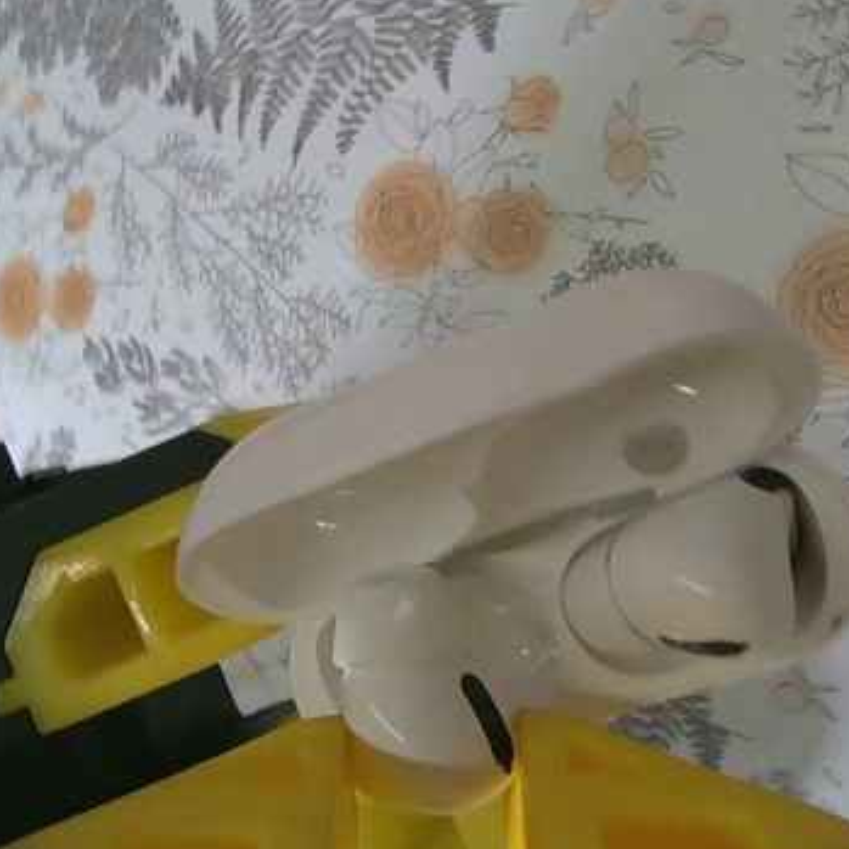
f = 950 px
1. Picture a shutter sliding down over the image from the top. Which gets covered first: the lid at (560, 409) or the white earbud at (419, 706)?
the lid
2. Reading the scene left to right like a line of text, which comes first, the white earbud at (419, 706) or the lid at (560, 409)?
the white earbud
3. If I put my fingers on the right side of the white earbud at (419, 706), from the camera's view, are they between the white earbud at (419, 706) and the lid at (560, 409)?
yes
